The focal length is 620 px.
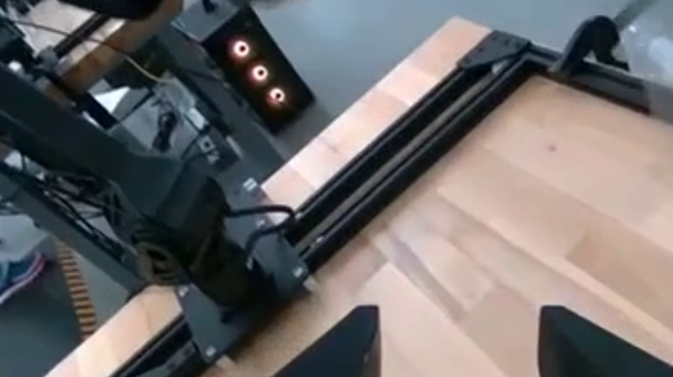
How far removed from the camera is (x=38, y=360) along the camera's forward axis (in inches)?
93.19

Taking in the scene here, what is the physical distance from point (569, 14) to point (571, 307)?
6.567ft

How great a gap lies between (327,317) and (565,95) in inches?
12.03

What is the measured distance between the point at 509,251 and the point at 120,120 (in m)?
2.804

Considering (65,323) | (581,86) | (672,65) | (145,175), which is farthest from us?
(65,323)

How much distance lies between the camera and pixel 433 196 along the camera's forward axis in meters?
0.579

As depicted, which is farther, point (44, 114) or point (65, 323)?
point (65, 323)

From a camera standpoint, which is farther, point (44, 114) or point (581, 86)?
point (581, 86)

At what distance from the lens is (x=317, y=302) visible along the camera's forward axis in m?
0.568

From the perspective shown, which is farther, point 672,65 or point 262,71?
point 262,71

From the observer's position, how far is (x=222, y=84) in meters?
2.446

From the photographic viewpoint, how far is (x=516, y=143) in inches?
22.23

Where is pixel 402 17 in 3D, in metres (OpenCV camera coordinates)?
(0.307, -0.762, 2.804)

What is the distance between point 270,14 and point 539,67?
326.2cm

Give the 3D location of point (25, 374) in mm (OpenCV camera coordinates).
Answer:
(-1131, 686, 2355)

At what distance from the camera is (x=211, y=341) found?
574 mm

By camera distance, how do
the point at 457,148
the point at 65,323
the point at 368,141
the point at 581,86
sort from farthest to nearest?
the point at 65,323
the point at 368,141
the point at 457,148
the point at 581,86

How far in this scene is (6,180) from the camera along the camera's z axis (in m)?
1.703

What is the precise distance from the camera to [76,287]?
102.55 inches

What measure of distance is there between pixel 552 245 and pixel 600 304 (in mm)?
69

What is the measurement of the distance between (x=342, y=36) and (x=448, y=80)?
7.914ft

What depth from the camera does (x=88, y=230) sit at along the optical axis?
6.123 feet

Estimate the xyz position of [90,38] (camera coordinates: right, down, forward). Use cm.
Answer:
(-63.3, -38.6, 171.5)
